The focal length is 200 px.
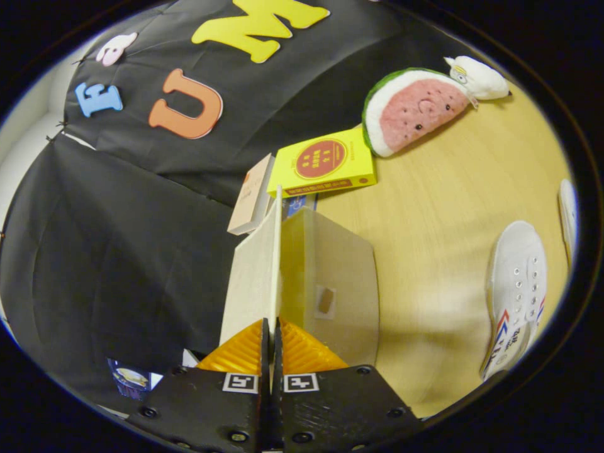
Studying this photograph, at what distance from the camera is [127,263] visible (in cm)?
66.2

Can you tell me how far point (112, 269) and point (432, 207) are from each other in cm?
116.9

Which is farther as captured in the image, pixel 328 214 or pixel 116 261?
pixel 116 261

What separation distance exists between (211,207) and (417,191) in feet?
3.15

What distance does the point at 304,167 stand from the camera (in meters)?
0.51

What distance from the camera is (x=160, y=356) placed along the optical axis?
0.63 meters

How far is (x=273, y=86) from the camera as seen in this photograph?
1.657ft

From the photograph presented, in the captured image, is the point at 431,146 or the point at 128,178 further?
the point at 128,178

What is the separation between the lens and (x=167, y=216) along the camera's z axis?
839 mm

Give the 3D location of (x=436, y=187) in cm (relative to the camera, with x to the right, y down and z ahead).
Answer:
(26.2, -8.7, 32.0)

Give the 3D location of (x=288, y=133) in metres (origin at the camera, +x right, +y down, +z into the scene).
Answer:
(-0.041, -0.400, 0.686)

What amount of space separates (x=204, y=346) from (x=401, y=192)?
1161 mm

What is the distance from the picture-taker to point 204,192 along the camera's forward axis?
3.212ft

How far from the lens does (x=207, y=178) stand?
36.15 inches

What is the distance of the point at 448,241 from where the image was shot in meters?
0.27

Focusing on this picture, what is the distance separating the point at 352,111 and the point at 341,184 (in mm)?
366
